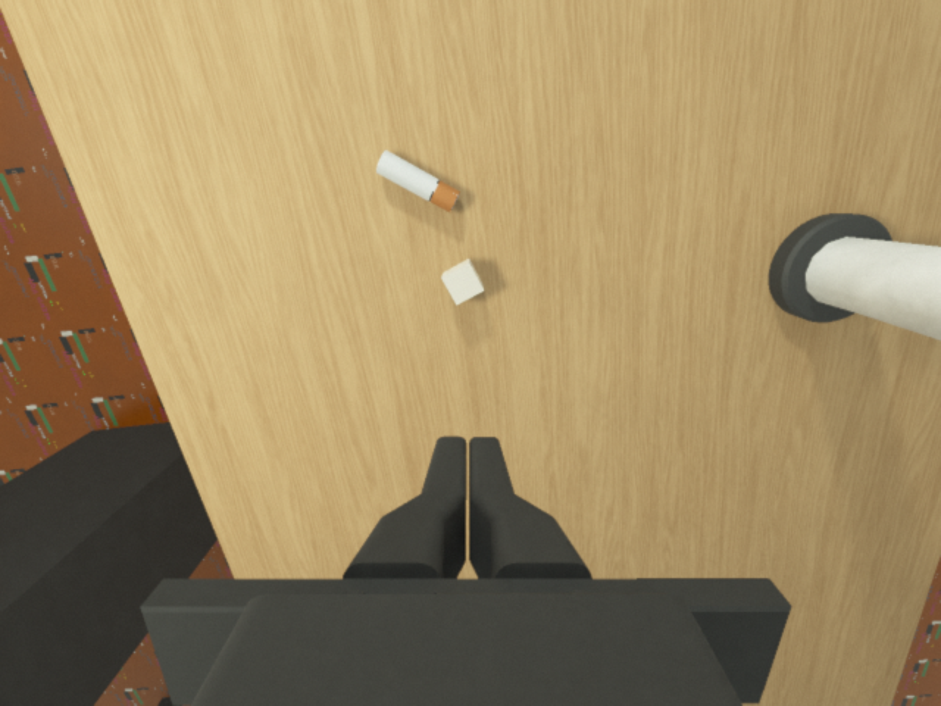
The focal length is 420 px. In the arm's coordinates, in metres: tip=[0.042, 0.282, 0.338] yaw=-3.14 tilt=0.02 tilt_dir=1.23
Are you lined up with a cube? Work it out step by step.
Cube: pixel (462, 281)
Where the gripper would land: (469, 288)
Error right in the picture: about -0.006 m
Error up in the picture: about 0.005 m
Picture right, in the arm's axes = (cos(yaw), sin(yaw)) = (cos(-3.14), sin(-3.14)) = (-1.000, -0.002)
Picture up, in the arm's axes = (-sin(yaw), cos(yaw)) = (0.002, -1.000)
Move = error right * picture right + error up * picture up = -0.006 * (-1.000, -0.002) + 0.005 * (0.002, -1.000) = (0.006, -0.005) m
Goal = tip + move = (0.042, 0.282) + (0.006, -0.005) = (0.048, 0.277) m
Length of the move = sqrt(0.006^2 + (-0.005)^2) = 0.008 m
Lined up (within 0.02 m)? 0.008 < 0.02, so yes
